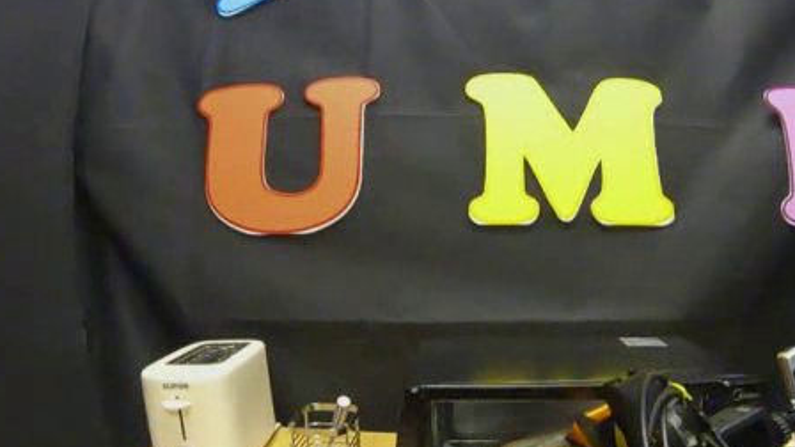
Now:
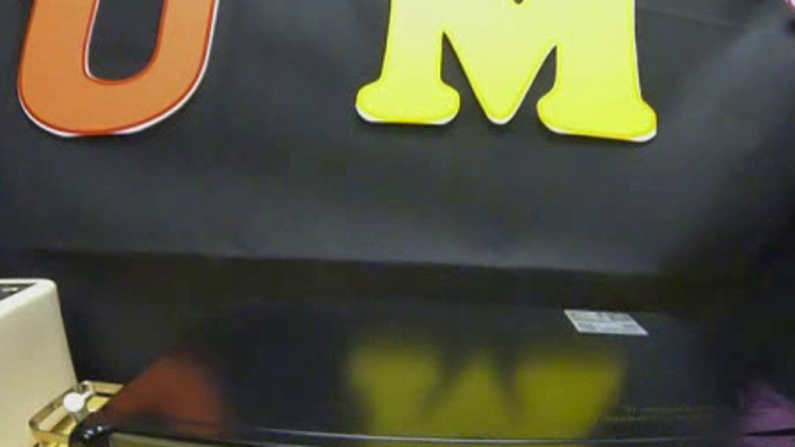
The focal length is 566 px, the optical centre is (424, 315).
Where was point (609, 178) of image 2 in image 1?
[644, 253]
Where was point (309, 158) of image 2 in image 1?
[437, 251]
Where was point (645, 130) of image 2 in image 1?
[666, 217]
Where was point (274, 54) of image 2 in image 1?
[406, 175]
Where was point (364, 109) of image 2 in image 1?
[474, 215]
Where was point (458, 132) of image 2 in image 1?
[539, 228]
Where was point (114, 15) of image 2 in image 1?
[280, 139]
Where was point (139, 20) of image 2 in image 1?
[301, 145]
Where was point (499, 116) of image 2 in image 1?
[566, 216]
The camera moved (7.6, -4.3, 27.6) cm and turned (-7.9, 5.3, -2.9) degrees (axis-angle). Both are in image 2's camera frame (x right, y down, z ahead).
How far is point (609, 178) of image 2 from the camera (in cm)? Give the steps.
Match in image 1: (644, 253)
Lens distortion: too large to triangulate
Depth ≈ 58.9 cm
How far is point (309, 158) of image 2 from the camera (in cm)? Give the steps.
Match in image 1: (437, 251)
Lens distortion: too large to triangulate
Depth ≈ 57.4 cm
